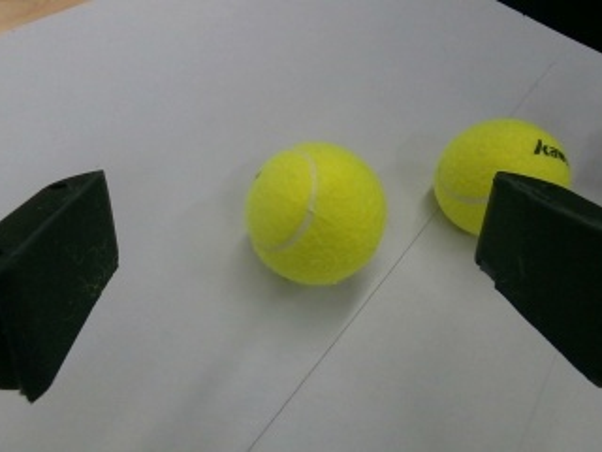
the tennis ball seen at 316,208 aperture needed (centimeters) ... 6.1
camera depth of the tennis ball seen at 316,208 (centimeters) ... 16.5
